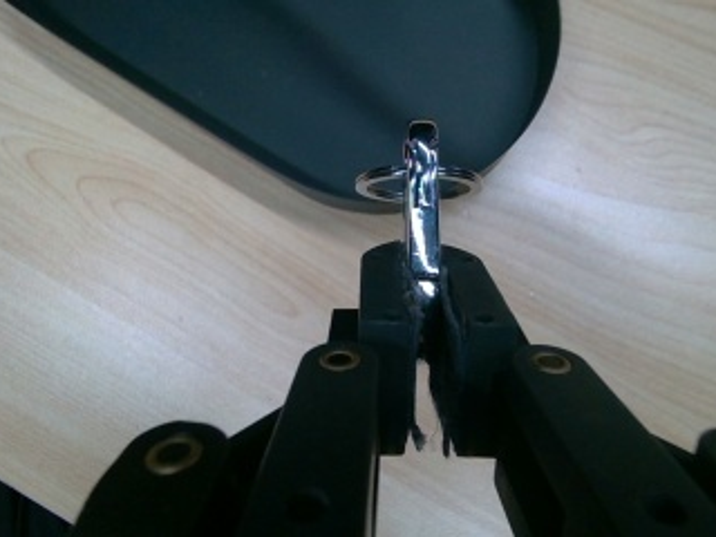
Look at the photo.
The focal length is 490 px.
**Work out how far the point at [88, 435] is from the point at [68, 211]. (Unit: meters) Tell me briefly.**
Taking depth into account, the point at [88, 435] and the point at [68, 211] are 0.107 m apart.

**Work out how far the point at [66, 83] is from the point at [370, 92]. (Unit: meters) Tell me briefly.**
Taking depth into account, the point at [66, 83] and the point at [370, 92] are 0.152 m apart.

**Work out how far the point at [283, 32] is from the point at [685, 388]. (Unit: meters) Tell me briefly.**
Taking depth into account, the point at [283, 32] and the point at [685, 388] are 0.252 m apart.

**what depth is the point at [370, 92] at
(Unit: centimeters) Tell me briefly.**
In camera coordinates, the point at [370, 92] has a depth of 23.1 cm.

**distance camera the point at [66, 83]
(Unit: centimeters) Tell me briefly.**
From the lens, the point at [66, 83] is about 24.5 cm away.

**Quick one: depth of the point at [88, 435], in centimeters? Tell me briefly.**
The depth of the point at [88, 435] is 23.0 cm.

